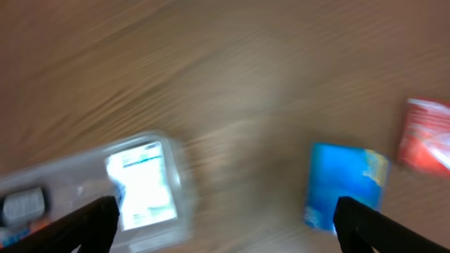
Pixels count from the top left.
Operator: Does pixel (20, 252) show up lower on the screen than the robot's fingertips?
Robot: yes
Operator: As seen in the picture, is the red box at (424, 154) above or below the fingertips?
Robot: above
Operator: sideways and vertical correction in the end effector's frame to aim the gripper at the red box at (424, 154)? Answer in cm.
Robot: right by 24.9, then down by 7.8
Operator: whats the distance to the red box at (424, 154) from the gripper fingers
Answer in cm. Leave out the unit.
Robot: 31.2
